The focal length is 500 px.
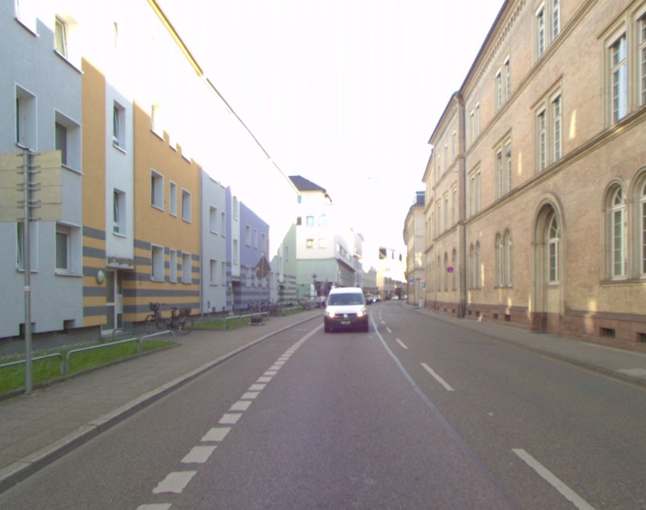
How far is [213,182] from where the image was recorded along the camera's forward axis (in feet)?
86.6

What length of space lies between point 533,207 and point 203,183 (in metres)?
15.0

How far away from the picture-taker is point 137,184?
17.3 meters

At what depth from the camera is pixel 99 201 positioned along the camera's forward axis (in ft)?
48.3

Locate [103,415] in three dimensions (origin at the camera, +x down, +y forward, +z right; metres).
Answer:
(2.16, 6.56, -2.95)

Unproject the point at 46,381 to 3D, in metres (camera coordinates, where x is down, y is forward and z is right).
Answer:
(2.13, 8.18, -4.60)

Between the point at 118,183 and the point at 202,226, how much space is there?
8454 mm

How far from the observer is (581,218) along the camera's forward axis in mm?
15532

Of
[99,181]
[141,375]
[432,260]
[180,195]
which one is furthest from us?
[432,260]

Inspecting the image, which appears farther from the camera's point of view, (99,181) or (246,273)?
(246,273)

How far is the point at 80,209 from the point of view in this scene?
13.7 metres

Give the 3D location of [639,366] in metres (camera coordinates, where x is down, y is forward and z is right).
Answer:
(2.43, 10.53, 6.82)

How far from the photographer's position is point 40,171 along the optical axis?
7203mm

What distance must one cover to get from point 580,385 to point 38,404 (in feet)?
29.9

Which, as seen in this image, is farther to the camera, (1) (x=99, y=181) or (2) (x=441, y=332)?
(2) (x=441, y=332)

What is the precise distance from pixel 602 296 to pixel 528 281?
6.09m

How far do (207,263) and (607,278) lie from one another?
58.0 feet

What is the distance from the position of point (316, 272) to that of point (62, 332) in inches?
2128

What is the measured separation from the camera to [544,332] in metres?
18.6

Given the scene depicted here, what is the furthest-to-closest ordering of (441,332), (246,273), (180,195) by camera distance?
(246,273)
(180,195)
(441,332)

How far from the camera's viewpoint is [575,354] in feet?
41.9

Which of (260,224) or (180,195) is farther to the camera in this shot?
(260,224)

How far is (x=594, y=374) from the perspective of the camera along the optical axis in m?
10.0
